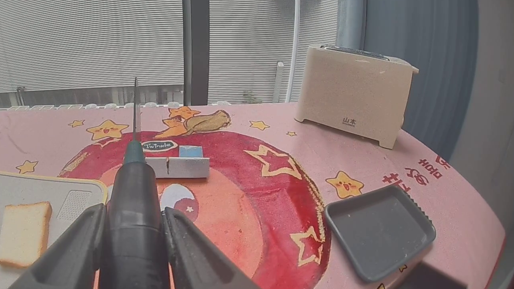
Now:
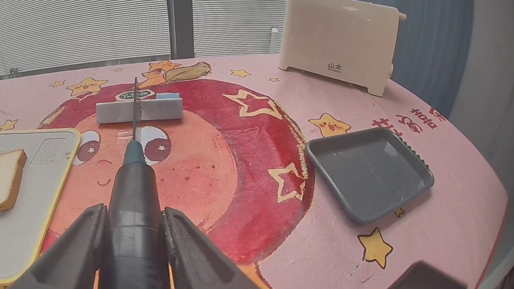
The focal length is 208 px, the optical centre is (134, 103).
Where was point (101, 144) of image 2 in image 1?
hidden
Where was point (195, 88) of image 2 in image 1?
[217, 141]
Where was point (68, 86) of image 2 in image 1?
[88, 128]
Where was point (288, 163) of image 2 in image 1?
[308, 227]
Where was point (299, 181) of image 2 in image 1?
[317, 244]
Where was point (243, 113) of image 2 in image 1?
[265, 172]
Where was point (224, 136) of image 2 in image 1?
[249, 197]
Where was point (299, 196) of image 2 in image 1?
[317, 260]
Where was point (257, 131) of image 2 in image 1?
[279, 193]
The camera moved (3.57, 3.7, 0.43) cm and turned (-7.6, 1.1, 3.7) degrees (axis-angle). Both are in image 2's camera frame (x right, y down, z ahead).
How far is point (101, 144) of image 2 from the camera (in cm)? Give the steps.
Same point in image 1: hidden, so can't triangulate
Depth by eye ≈ 24.7 cm
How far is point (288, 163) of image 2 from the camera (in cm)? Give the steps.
Same point in image 1: (308, 227)
Lens distortion: too large to triangulate
Depth by eye ≈ 17.7 cm
